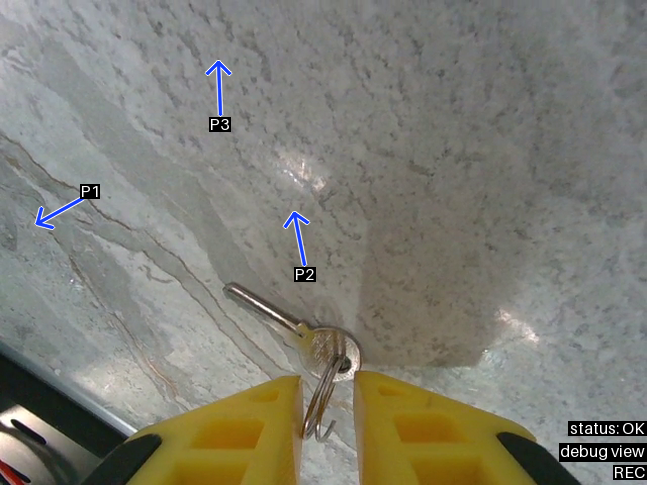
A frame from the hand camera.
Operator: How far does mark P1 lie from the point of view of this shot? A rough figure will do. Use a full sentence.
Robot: The distance between the lens and mark P1 is 0.11 m.
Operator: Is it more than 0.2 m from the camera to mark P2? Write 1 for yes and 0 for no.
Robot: 0
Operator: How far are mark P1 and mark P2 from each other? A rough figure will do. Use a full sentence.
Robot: The estimated distance from mark P2 to mark P1 is 0.08 m.
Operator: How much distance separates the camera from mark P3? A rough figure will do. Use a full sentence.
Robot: The estimated depth of mark P3 from the camera is 0.08 m.
